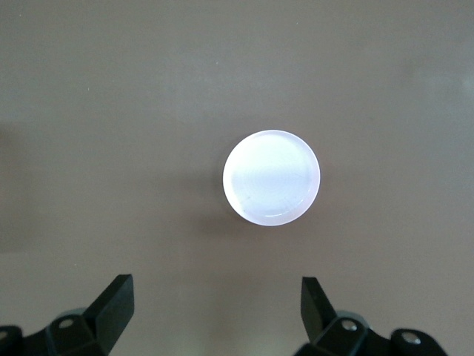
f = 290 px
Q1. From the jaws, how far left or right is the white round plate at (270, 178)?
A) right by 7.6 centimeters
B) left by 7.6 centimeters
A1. A)

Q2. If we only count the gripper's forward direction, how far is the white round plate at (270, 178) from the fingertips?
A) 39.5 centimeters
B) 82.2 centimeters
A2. A)

